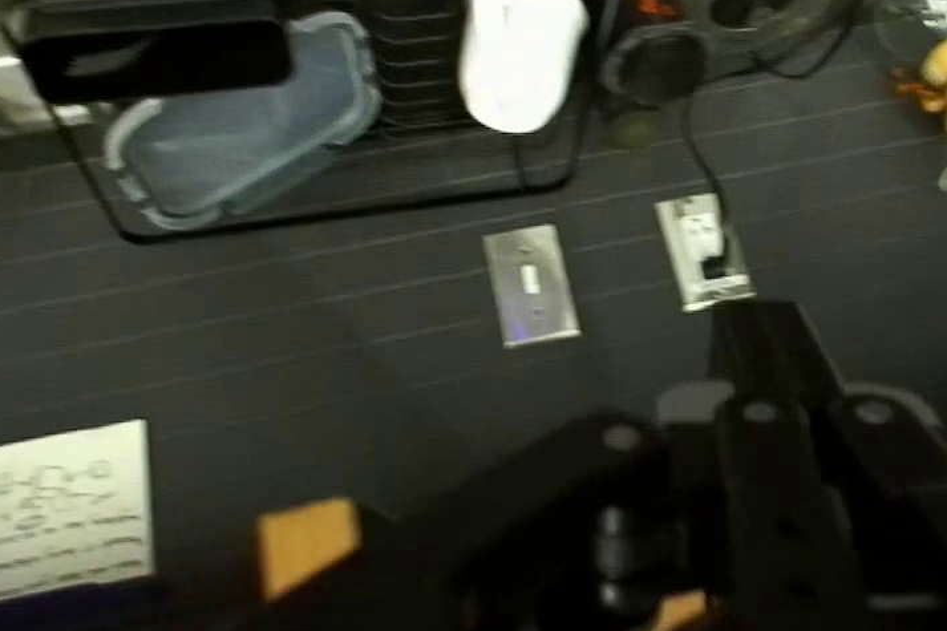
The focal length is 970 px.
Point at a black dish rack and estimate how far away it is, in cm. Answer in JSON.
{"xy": [429, 52], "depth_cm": 81.2}
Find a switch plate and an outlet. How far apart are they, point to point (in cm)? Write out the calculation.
Switch plate: pixel (531, 286), depth: about 89.5 cm
Outlet: pixel (704, 251), depth: about 92.1 cm
Difference across the image: about 16.5 cm
Depth difference = 92.1 - 89.5 = 2.6 cm
Straight-line distance = sqrt(difference across the image^2 + depth difference^2) = sqrt(16.5^2 + 2.6^2) = 16.7 cm
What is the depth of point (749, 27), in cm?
92.6
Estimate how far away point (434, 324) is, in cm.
86.9
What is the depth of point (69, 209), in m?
0.893
